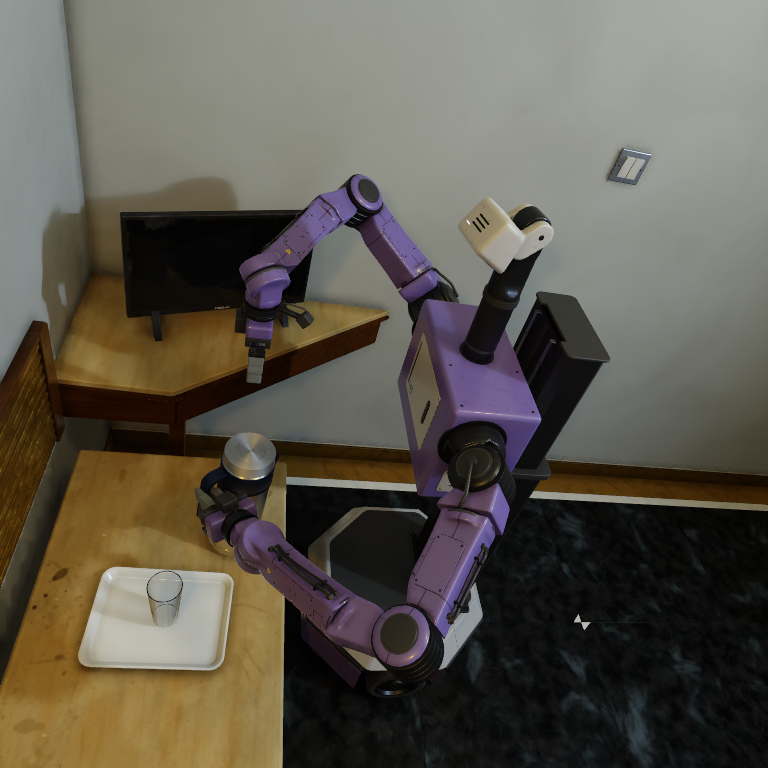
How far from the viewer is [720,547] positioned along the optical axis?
7.822 ft

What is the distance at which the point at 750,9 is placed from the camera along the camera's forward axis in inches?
53.48

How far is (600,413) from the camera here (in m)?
2.26

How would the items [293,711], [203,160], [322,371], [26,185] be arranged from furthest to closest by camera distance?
[322,371] → [293,711] → [203,160] → [26,185]

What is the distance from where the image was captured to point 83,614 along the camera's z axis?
120.6 centimetres

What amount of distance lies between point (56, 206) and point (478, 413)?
998 mm

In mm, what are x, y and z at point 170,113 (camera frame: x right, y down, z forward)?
(-487, -617, 1380)

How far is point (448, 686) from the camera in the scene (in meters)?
1.74

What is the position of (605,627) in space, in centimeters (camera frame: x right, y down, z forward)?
(73.3, 80.5, 200.1)

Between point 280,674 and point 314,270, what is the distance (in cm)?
102.8

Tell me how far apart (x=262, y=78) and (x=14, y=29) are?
49.8 cm

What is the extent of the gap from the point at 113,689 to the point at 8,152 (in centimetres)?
97.2

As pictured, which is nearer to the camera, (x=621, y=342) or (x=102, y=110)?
(x=102, y=110)

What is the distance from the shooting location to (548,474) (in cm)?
126.9

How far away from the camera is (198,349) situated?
59.51 inches

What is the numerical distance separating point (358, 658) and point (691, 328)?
1480 mm

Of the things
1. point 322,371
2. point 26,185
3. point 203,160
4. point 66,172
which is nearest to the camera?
point 26,185

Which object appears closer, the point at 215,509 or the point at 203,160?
the point at 215,509

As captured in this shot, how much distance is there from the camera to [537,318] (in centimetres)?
116.9

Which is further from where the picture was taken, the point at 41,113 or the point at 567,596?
the point at 567,596

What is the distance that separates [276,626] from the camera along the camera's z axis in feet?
4.19

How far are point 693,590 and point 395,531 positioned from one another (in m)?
1.21

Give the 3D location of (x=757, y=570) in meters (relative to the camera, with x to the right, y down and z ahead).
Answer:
(1.445, 0.722, 2.340)
